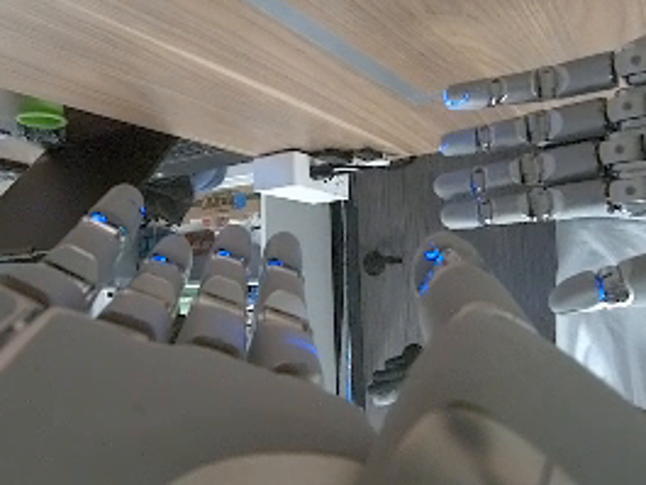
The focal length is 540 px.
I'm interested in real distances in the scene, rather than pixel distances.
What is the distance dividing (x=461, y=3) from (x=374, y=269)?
59.49 inches

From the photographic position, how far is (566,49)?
0.43m

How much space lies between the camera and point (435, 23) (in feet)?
1.22

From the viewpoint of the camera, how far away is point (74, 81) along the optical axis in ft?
1.45

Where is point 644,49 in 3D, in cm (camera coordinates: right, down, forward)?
(16.1, -9.0, 26.9)

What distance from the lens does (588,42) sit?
0.42m

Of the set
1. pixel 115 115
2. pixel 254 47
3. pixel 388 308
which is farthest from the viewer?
pixel 388 308

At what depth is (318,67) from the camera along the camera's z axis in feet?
1.44

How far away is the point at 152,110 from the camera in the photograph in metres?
0.52

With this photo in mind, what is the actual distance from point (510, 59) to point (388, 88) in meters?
0.11

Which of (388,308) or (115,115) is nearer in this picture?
(115,115)

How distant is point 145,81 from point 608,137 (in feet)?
1.16

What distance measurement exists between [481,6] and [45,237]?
494mm

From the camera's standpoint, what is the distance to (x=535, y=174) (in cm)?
30.1

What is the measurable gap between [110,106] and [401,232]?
1370mm

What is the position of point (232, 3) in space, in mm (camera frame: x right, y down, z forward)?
(-57, -139, 332)

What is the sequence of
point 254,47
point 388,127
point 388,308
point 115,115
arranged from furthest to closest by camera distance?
point 388,308, point 388,127, point 115,115, point 254,47

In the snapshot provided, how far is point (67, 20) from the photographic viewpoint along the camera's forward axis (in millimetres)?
343

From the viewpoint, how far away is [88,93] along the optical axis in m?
0.47

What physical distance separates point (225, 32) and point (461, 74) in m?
0.21

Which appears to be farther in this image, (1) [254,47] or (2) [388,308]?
(2) [388,308]

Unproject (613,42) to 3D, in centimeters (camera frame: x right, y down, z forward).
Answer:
(22.7, -14.6, 42.0)
